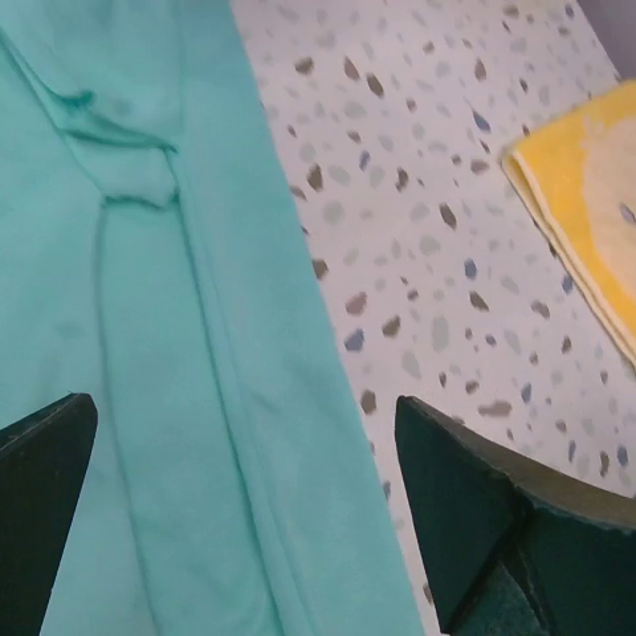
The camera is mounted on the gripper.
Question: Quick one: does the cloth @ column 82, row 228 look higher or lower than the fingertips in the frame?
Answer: higher

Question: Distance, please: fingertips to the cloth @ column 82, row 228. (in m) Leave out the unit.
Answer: 0.208

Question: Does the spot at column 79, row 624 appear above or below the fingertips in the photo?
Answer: below

